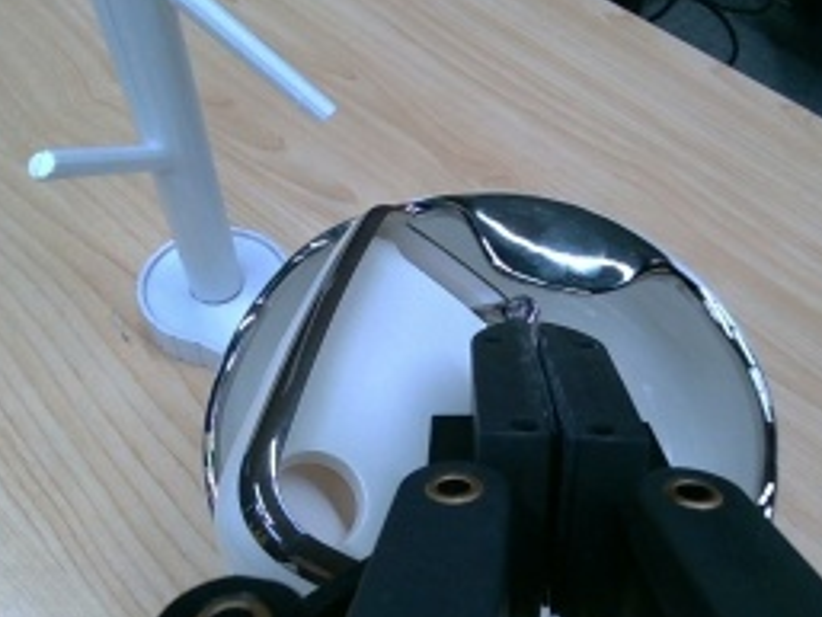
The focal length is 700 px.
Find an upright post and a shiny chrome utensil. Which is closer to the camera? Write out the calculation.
Upright post: pixel (177, 151), depth ≈ 20.5 cm
Shiny chrome utensil: pixel (551, 247), depth ≈ 15.2 cm
Compare the depths: 15.2 < 20.5
Closer to the camera: shiny chrome utensil
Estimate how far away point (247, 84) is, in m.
0.355
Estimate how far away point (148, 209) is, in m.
0.303
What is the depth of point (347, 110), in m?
0.351
